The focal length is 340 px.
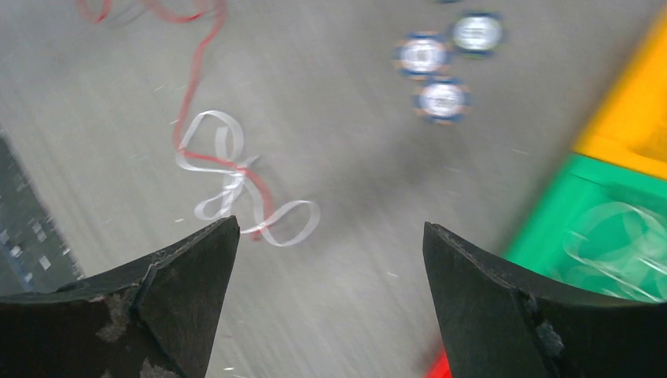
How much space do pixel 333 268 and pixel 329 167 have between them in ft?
0.31

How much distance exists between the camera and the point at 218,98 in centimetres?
31.4

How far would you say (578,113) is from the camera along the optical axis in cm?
27.6

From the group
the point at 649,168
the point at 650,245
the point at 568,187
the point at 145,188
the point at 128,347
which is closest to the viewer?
the point at 128,347

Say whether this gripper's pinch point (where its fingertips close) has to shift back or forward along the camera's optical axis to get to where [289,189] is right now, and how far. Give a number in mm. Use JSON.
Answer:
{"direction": "forward", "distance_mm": 165}

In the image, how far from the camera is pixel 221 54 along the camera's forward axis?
308mm

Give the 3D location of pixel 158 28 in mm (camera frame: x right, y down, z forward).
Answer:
(-165, -150, 313)

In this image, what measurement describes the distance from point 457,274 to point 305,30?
260 millimetres

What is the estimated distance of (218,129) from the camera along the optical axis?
0.32 m

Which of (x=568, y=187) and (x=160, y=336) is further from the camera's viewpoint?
(x=568, y=187)

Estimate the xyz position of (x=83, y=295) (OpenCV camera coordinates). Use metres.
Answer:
(-0.050, 0.021, 0.066)

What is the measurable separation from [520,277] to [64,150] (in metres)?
0.41

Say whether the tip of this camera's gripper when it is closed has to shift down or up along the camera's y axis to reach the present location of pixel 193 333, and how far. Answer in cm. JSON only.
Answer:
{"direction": "down", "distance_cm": 2.8}

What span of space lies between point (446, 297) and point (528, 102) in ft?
0.75

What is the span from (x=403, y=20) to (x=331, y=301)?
0.26 m

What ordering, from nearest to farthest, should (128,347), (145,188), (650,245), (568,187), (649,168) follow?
(128,347) → (649,168) → (568,187) → (650,245) → (145,188)

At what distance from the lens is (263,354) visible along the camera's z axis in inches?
13.25

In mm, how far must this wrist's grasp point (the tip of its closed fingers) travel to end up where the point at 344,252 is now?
170

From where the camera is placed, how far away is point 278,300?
0.33 meters

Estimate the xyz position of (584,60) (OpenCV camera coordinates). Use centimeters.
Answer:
(20.1, -10.4, 27.1)

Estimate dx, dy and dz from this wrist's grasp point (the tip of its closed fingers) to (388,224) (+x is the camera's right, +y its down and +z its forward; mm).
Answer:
(51, 14, 156)

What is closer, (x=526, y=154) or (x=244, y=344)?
(x=526, y=154)

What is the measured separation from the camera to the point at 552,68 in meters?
0.28

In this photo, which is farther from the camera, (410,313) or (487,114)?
(410,313)

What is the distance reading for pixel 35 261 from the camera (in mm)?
357

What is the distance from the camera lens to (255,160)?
315 mm

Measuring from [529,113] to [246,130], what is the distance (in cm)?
24.6
